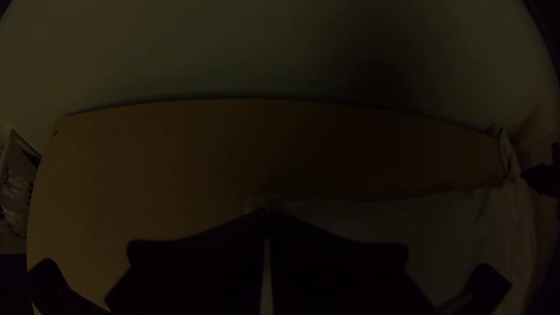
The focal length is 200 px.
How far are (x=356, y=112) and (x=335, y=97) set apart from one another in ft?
0.097

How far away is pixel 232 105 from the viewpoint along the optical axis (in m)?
0.177

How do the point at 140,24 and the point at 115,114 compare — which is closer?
the point at 140,24

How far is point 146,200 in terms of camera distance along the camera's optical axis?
0.447 feet

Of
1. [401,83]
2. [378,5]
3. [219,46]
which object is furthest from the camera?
[401,83]

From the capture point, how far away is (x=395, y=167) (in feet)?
0.504

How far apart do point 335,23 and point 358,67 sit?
0.180ft

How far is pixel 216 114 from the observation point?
17.3cm

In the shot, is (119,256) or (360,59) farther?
(360,59)

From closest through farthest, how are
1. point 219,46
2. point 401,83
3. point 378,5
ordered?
1. point 378,5
2. point 219,46
3. point 401,83

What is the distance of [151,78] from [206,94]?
0.061 m

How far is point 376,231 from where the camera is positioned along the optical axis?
0.119 meters

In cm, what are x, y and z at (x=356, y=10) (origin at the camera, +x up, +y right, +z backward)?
(11.1, 6.6, -10.8)

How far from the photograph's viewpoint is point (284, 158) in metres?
0.155

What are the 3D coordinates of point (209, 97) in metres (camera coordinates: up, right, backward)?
(0.063, -0.058, -0.191)

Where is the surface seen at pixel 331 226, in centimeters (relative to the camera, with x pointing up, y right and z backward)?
(-4.2, 4.1, -11.9)

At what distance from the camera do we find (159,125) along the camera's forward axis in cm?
16.7

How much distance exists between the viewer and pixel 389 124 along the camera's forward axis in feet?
0.571

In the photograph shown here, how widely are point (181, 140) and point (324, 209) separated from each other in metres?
0.125

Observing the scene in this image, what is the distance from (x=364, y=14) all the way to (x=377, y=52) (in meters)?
0.043

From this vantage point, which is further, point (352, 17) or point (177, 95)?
point (177, 95)

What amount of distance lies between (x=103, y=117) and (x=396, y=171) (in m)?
0.311

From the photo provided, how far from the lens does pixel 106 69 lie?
138 millimetres
